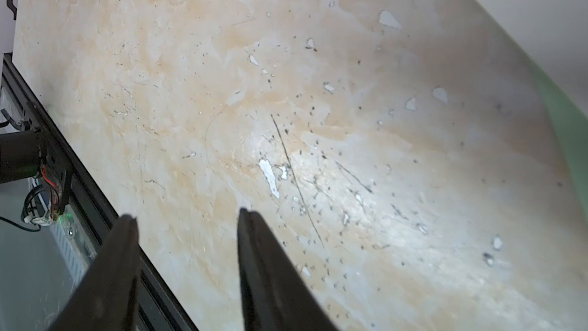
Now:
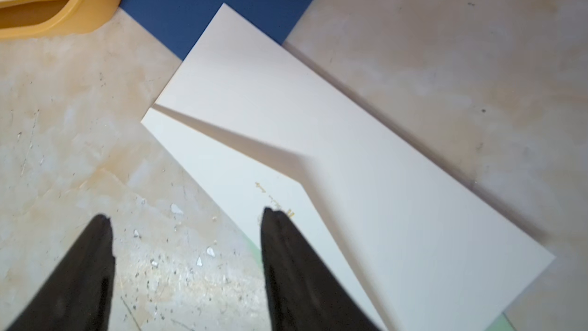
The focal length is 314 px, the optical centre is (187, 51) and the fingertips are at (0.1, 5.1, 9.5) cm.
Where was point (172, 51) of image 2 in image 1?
out of view
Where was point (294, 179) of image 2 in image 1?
out of view
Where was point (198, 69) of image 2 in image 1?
out of view
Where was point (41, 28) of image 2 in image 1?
out of view
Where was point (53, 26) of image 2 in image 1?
out of view
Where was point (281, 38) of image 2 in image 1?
out of view
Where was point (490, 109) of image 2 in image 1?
out of view
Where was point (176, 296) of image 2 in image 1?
[352, 137]
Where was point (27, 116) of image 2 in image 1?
out of view
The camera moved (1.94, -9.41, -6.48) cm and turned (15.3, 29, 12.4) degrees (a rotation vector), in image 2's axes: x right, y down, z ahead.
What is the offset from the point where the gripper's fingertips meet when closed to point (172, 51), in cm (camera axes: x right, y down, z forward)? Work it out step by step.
Match in image 1: out of view, so can't triangulate
Depth by eye ≈ 25.6 cm
Right of the camera = (x − centre x) × depth ÷ focal length = (172 − 187) × 25.6 ÷ 314 = -1.2 cm
Down from the camera = (y − centre y) × depth ÷ focal length = (51 − 51) × 25.6 ÷ 314 = 0.0 cm
From the fingertips = (right, down, depth) − fingertips = (-1.2, 0.0, 25.6) − (0.1, 5.1, 9.5) = (-1.3, -5.1, 16.1) cm
Would closing now pinch that exact spot? no
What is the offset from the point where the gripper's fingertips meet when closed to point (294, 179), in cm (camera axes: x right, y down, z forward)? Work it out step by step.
Match in image 1: out of view, so can't triangulate
Depth by eye ≈ 21.6 cm
Right of the camera ≈ 7.3 cm
Down from the camera ≈ 8.2 cm
From the fingertips = (right, down, depth) − fingertips = (7.3, 8.2, 21.6) − (0.1, 5.1, 9.5) = (7.2, 3.1, 12.1) cm
Would closing now pinch that exact spot? no
